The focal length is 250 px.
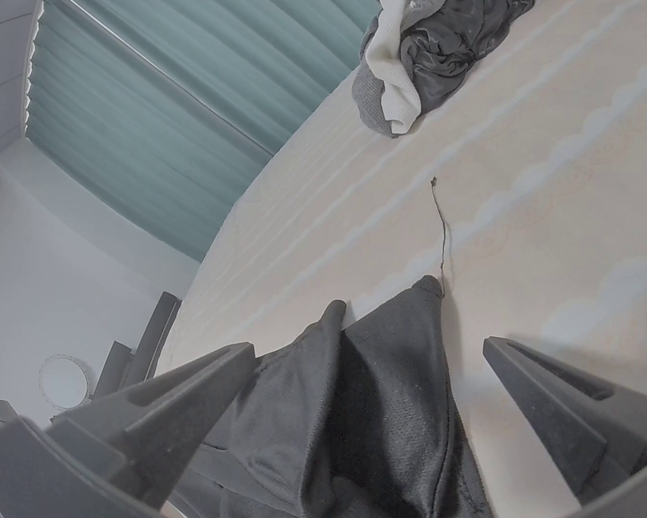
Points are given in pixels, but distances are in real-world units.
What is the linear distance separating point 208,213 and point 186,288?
0.848 meters

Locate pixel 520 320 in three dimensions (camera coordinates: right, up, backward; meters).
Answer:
(0.083, -0.029, -0.088)

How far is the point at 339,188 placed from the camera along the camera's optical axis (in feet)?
1.038

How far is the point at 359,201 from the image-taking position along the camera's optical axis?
25.5cm

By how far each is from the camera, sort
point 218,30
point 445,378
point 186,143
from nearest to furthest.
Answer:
point 445,378
point 218,30
point 186,143

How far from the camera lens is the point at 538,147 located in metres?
0.106

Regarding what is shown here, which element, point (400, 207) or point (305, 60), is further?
point (305, 60)

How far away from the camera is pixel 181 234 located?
2.376m

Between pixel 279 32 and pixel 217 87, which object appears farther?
pixel 217 87

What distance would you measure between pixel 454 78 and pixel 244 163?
1.792 meters

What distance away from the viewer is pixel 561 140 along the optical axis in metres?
0.094

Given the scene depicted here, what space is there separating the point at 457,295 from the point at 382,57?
24.6 centimetres

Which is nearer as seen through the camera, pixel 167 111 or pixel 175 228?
pixel 167 111

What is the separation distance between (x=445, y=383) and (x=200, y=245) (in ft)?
8.941

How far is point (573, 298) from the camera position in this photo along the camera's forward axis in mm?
71

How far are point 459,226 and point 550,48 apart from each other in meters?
0.195

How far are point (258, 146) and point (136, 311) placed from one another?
195.7cm

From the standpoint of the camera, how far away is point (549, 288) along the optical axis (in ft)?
0.267

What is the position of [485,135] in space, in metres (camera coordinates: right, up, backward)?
(0.119, 0.090, -0.147)

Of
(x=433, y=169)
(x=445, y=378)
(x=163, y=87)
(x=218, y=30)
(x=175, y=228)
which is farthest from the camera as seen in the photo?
(x=175, y=228)

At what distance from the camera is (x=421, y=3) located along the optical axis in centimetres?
16.3

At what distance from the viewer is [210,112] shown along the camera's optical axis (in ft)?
4.821

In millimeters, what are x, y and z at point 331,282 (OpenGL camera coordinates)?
(7, -21, -226)
